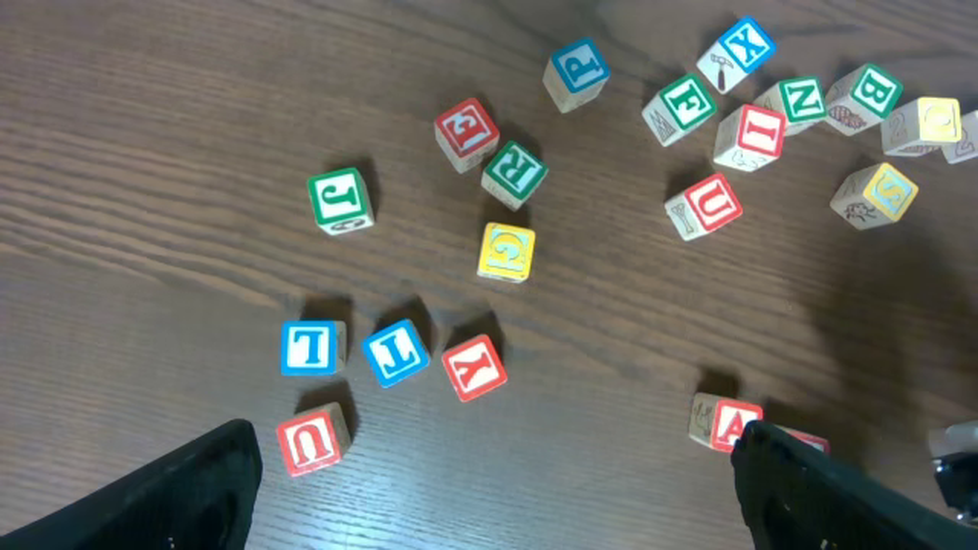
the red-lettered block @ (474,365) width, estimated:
0.030m
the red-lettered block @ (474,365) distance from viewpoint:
0.286m
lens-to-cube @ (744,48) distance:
0.319m
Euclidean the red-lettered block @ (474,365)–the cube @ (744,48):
0.267m
